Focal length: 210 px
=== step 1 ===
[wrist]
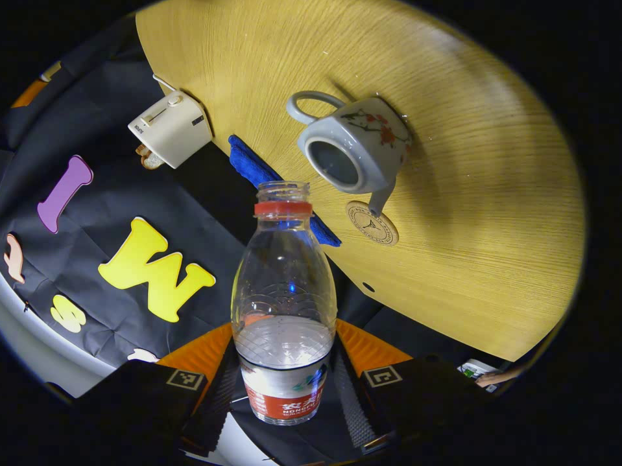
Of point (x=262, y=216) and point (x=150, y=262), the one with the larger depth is point (x=150, y=262).
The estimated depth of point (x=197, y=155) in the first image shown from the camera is 501 mm.
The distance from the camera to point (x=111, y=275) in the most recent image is 438 mm.
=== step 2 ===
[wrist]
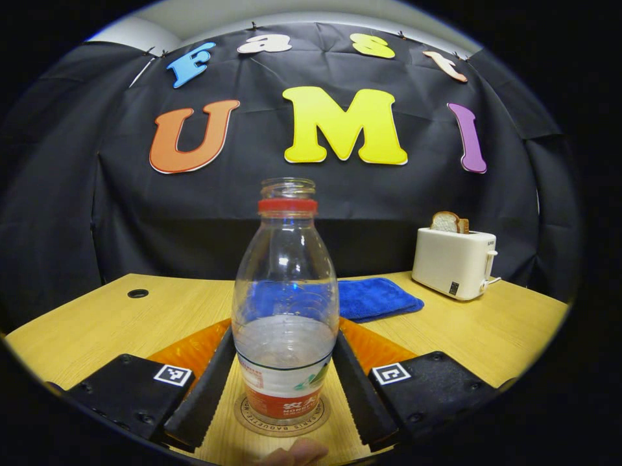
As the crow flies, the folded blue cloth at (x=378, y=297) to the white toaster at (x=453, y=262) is 192 mm.
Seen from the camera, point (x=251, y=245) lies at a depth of 107 mm.
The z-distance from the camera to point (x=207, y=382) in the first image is 58 mm.
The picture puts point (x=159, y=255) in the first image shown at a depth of 501 mm.
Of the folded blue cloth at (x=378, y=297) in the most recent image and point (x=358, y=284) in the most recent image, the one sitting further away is point (x=358, y=284) in the most recent image.
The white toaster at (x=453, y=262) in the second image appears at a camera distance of 365 mm.
